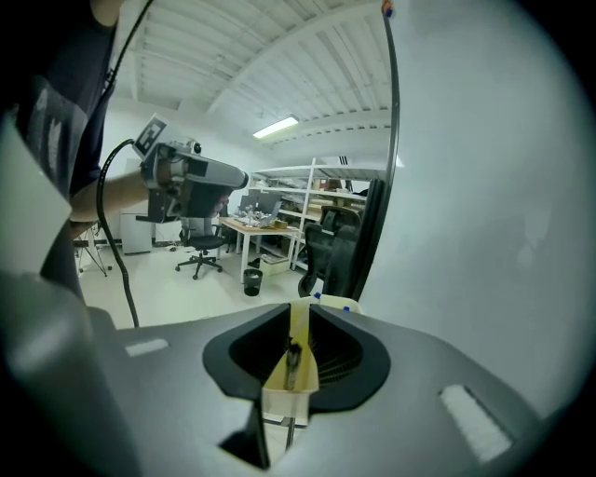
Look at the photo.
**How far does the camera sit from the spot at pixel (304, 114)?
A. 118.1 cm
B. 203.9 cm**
B

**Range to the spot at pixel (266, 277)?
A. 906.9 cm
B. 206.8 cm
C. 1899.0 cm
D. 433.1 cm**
B

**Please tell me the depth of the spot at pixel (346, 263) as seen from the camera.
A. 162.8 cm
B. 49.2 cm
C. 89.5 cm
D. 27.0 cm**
C

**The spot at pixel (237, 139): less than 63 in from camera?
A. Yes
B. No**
B

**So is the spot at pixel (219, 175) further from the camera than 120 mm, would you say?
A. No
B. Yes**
B

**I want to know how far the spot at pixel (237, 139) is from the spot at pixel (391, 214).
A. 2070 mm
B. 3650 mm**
B

